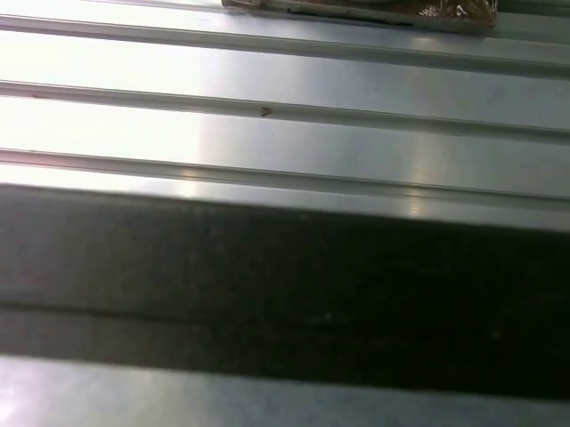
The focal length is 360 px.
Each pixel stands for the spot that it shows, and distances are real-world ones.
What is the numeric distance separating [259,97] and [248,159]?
0.037 meters

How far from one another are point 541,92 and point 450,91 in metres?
0.054

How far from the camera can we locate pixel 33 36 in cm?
20.5

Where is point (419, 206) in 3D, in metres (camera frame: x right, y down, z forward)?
(0.076, -0.006, 0.197)

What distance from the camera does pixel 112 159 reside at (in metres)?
0.197

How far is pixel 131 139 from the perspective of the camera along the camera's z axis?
0.201 meters

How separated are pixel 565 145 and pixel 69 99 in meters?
0.290

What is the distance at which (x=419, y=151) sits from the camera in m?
0.202

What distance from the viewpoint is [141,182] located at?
19.7 cm

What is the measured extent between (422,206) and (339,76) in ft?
0.291

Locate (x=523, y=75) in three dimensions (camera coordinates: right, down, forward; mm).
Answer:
(145, -86, 211)

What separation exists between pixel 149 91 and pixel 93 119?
0.036 metres

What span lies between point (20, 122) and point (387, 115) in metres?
0.211

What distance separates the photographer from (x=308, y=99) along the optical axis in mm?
204

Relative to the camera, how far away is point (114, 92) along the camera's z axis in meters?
0.203

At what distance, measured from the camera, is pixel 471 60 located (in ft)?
0.677

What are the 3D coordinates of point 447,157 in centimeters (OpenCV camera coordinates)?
(9.4, -3.5, 20.1)

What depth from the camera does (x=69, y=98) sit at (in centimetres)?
20.4
